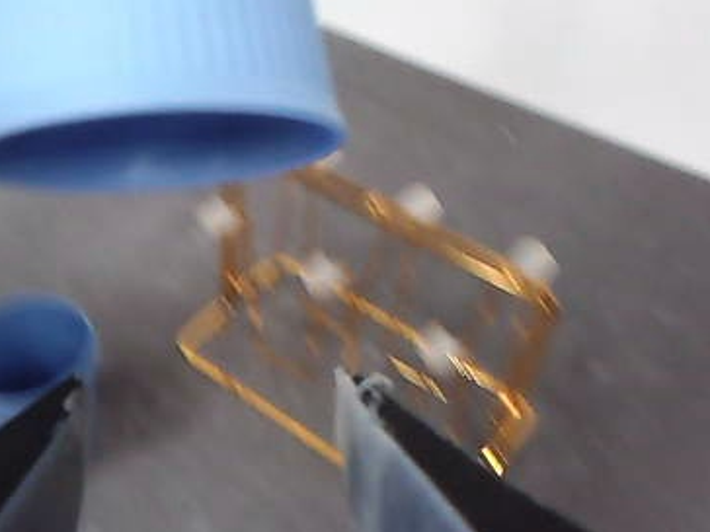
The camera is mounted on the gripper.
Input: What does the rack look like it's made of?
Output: It seems to be made of shiny, gold-coloured metal wire.
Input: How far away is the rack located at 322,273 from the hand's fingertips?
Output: Estimated at 39.0 centimeters.
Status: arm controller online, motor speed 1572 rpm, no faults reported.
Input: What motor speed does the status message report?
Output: The reported motor speed is 1572 rpm.
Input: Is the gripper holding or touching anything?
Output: Nothing that can be clearly seen
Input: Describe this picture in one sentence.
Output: A blurry close-up shows a gold-coloured wire rack with pale tips on a dark grey surface, with two blue objects to the left and gripper jaws at the bottom.
